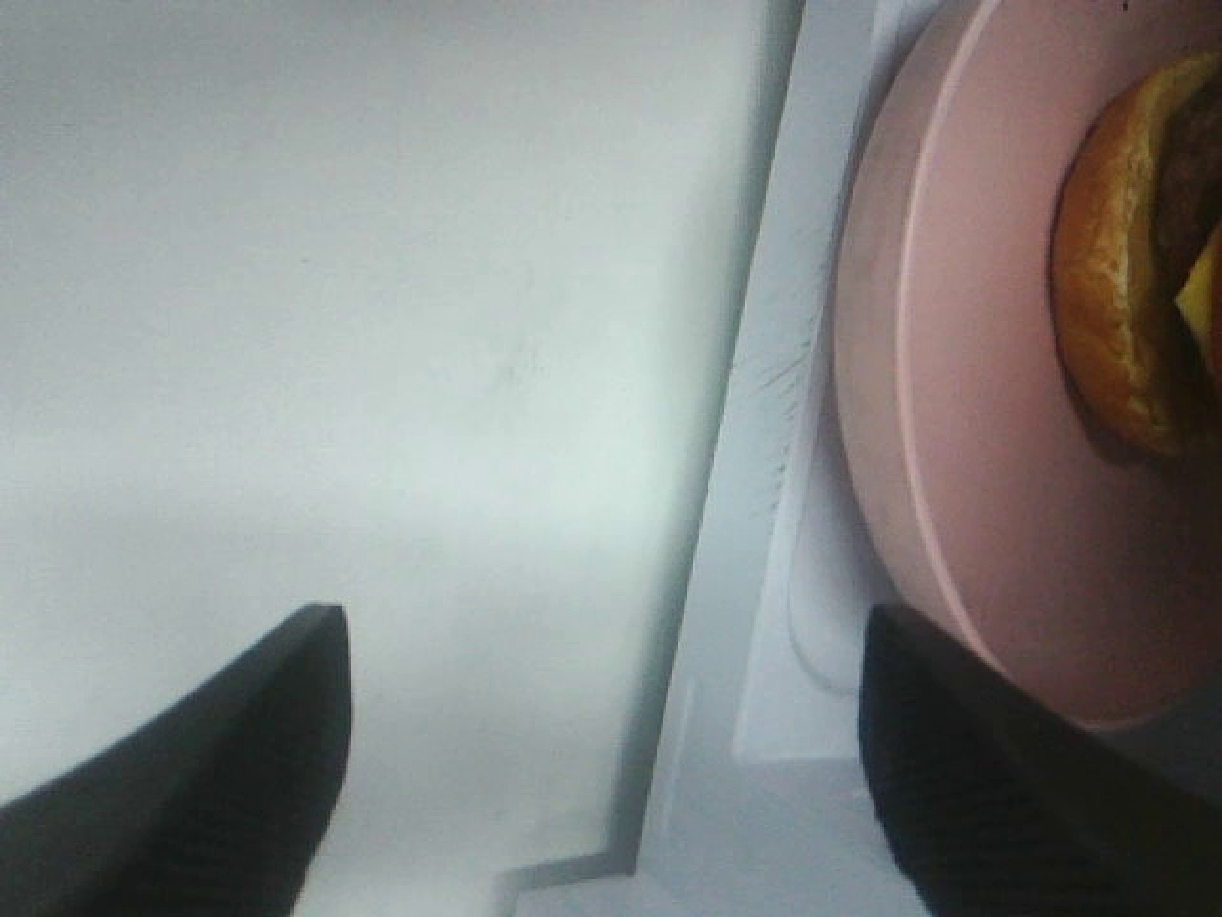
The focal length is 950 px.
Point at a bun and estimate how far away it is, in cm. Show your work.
Position in the image: (1127, 344)
Opposite edges: (1134, 441), (1137, 84)
Size in the image = sqrt((1137 - 1134)^2 + (441 - 84)^2) = 357 px
Real size: about 9.7 cm
Distance = focal length * real size / size in the image = 950 * 9.7 / 357 = 25.8 cm
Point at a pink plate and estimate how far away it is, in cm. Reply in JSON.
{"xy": [1062, 553], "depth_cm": 27.8}
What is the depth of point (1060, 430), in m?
0.276
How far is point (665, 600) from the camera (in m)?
0.271
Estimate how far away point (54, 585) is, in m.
0.193
